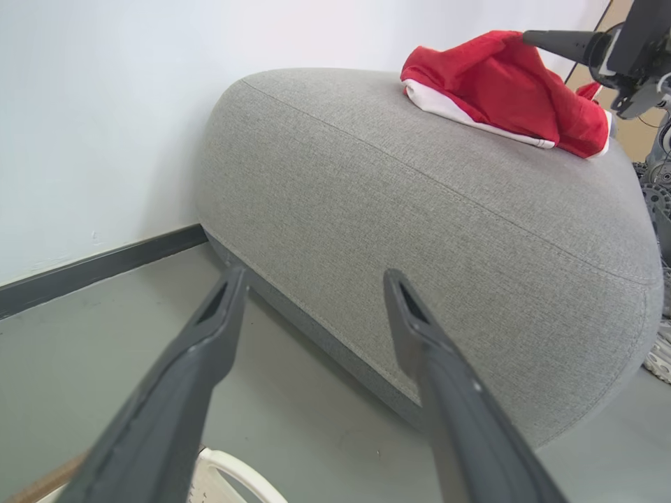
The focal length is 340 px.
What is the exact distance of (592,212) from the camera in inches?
12.33

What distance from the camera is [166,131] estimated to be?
0.455 meters

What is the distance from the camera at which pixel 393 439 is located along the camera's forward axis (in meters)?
0.447

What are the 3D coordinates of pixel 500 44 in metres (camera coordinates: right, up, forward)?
(0.170, 0.214, 0.360)

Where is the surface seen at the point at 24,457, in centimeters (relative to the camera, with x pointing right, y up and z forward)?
(-30.7, -20.3, 28.9)

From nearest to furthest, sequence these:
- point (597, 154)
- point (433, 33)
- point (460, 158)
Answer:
point (460, 158)
point (597, 154)
point (433, 33)

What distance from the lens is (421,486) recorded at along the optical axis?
0.412 metres

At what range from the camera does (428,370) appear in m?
0.079

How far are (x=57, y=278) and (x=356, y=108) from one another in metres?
0.452

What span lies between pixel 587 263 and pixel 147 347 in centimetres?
48.9

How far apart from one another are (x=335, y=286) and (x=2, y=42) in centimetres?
39.5

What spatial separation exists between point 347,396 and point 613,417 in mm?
504

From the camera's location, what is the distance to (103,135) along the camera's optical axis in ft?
1.287

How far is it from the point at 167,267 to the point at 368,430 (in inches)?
15.90

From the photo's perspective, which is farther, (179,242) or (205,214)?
(179,242)

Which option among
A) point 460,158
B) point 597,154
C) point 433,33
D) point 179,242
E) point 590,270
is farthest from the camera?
point 433,33

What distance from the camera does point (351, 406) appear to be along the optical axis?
18.26 inches

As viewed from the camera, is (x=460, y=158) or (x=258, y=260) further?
(x=258, y=260)

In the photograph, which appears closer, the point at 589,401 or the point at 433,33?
the point at 589,401

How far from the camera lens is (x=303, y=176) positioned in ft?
1.208

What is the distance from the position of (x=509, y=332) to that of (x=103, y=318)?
1.603 ft

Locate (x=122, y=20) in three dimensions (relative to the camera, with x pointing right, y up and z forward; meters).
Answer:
(-0.226, 0.248, 0.345)

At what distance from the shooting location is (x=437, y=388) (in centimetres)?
7.5
